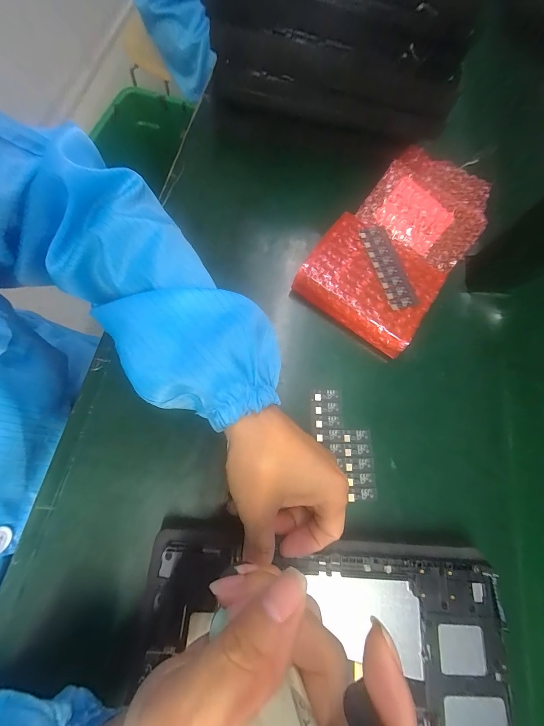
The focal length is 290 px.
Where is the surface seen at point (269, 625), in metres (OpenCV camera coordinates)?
(-0.001, 0.092, 0.100)

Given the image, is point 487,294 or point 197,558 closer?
point 197,558

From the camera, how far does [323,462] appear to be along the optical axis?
186mm

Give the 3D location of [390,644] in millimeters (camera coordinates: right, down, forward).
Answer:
(39, 94, 95)

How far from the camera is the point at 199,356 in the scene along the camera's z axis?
0.542 feet

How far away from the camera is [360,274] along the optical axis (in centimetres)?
28.3

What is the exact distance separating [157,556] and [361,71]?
454 mm

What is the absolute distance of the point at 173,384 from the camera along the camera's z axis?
164 mm

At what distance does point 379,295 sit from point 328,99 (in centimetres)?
21.2

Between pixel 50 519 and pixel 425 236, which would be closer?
pixel 50 519

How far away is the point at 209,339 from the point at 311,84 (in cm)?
29.8

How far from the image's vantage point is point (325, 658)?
10.8 centimetres

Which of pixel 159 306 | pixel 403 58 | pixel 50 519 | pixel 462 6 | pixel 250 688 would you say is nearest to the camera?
pixel 250 688

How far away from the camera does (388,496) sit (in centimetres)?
25.4

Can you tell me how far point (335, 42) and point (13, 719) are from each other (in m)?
0.51

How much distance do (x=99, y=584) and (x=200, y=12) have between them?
1.03 m

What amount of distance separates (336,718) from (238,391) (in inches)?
5.30

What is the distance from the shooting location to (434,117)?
11.68 inches

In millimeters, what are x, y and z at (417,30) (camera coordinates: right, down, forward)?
(130, -296, 256)

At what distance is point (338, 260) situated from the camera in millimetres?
285

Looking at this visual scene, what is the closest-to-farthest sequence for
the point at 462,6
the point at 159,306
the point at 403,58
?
the point at 159,306, the point at 462,6, the point at 403,58

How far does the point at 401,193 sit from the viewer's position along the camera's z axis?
310mm

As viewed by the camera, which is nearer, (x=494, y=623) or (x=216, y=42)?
(x=494, y=623)
